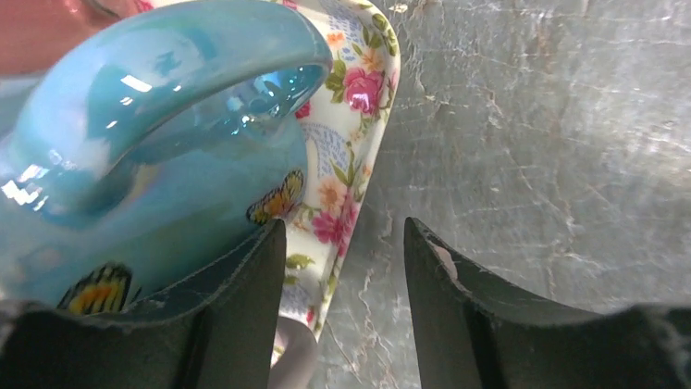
**Question:** how far forward must the claw go to be level with the flowered tray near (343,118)
In centimetres, please. Answer in JSON.
**Answer:** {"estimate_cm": 3.9}

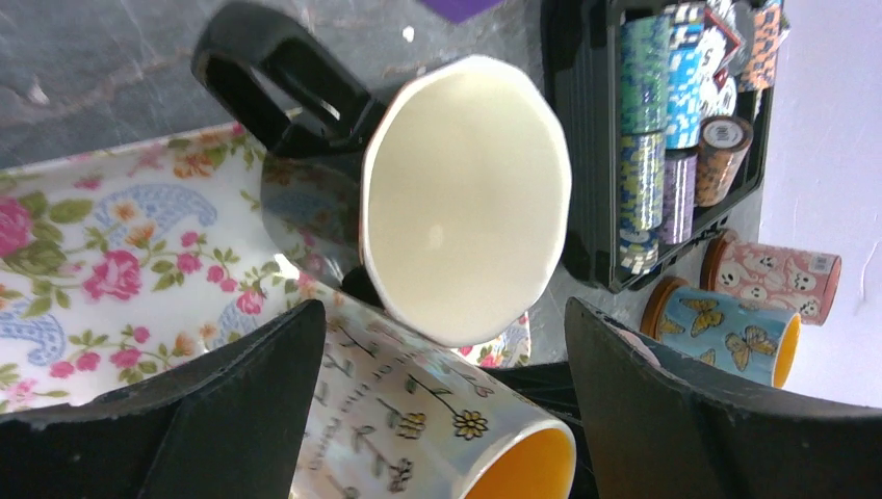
**Question:** how far forward must the claw go to be level with the black case near (582,70)
In centimetres, please. Answer in JSON.
**Answer:** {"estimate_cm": 19.1}

